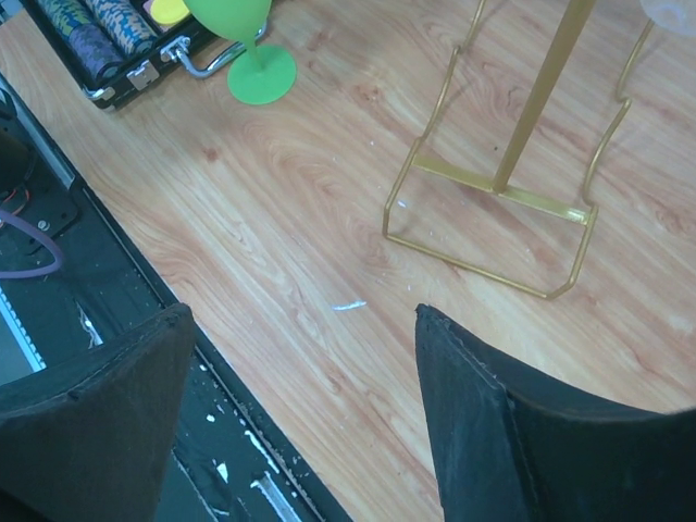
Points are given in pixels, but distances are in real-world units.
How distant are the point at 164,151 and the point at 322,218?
0.605 feet

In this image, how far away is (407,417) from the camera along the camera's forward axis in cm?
37.9

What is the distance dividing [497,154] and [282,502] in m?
0.354

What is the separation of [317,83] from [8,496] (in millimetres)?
469

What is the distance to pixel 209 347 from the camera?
40.8cm

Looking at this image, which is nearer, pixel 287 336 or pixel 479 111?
pixel 287 336

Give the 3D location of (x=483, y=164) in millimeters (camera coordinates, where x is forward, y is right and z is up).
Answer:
(437, 124, 89)

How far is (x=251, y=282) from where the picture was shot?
42.2 centimetres

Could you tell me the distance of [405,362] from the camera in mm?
391

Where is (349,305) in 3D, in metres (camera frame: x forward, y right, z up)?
(0.409, 0.001, -0.038)

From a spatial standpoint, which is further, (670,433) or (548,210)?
(548,210)

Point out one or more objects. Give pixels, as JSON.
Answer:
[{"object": "gold wire wine glass rack", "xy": [537, 101]}]

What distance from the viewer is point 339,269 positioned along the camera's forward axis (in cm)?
41.9

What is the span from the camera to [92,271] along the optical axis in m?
0.436

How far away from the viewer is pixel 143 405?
0.348 feet

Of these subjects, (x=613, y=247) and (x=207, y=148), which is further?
(x=207, y=148)

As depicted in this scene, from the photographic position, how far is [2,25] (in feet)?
1.782

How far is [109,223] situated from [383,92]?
0.304 meters
